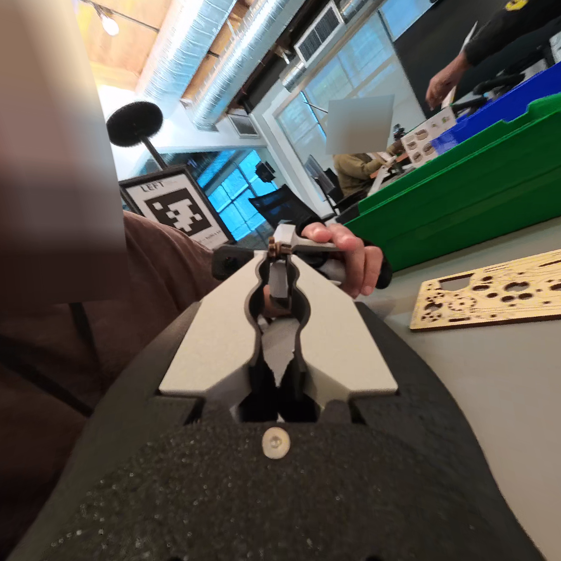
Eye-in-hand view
the grey table at (485, 394) observed depth (millimeters) = 142
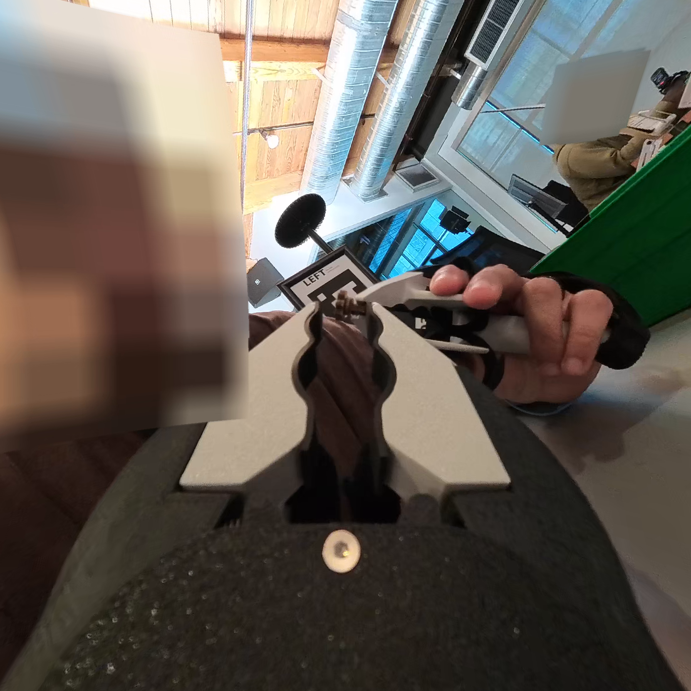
the short axle at (348, 308) observed depth (millimeters) = 148
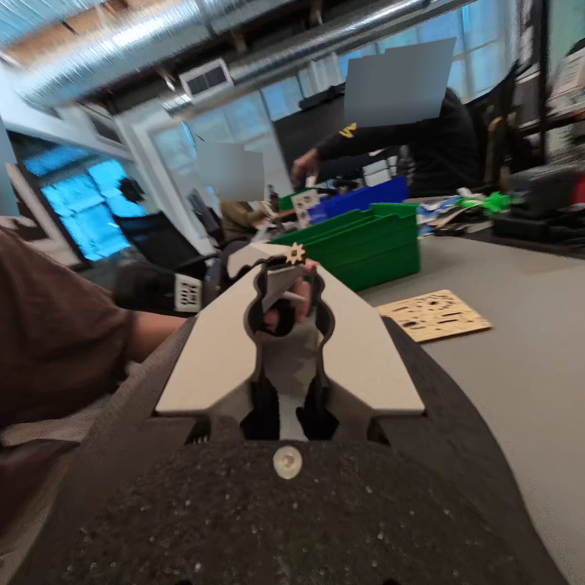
the blue bin at (358, 196) observed depth (millimeters) = 779
